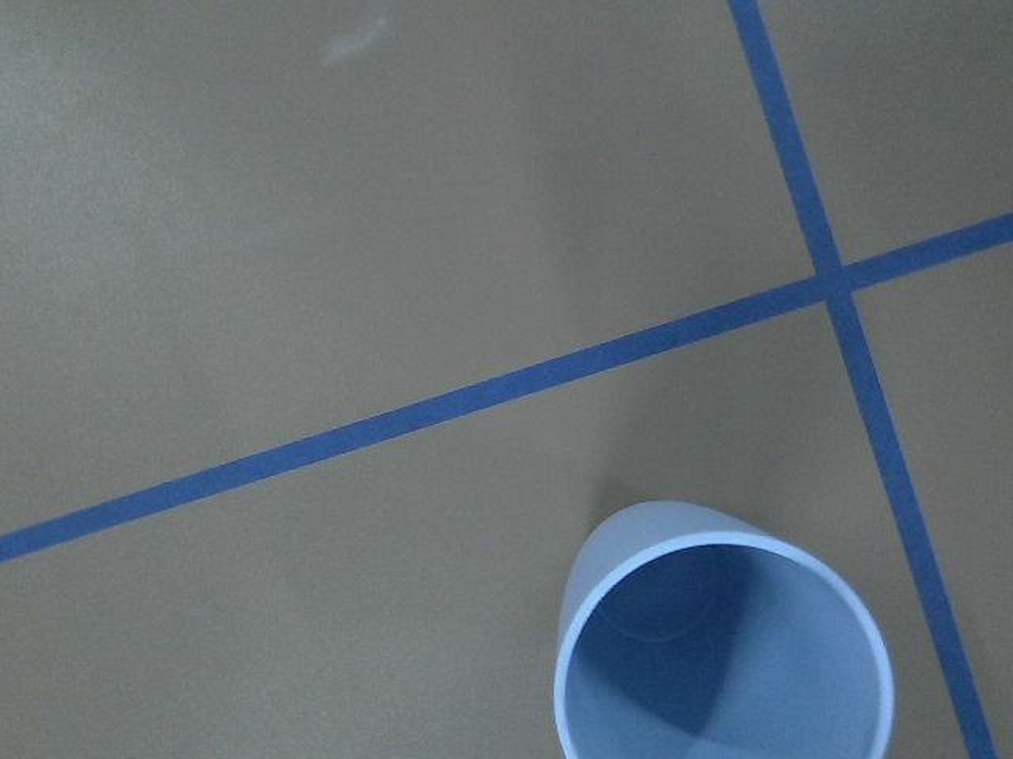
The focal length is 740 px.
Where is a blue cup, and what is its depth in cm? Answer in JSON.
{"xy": [716, 641], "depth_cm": 26.4}
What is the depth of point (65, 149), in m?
0.282
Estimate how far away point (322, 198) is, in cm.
27.9
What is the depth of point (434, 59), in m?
0.276
